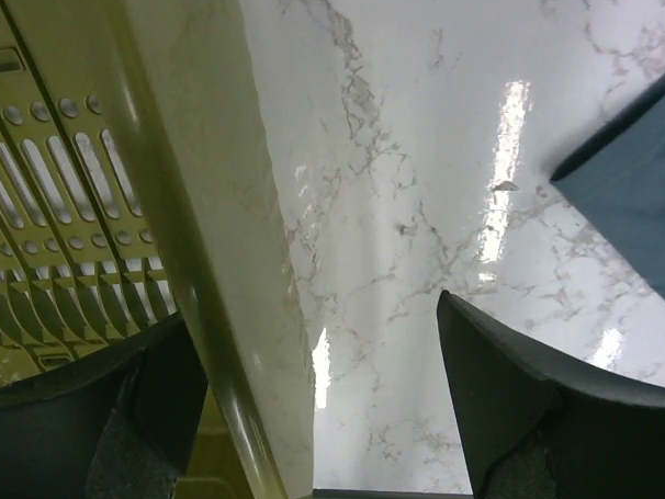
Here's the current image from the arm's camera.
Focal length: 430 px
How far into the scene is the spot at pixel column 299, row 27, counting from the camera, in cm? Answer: 21 centimeters
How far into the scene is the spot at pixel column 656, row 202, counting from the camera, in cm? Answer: 24 centimeters
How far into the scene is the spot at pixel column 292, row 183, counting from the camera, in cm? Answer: 26 centimeters
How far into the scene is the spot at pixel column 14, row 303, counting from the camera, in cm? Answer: 27 centimeters
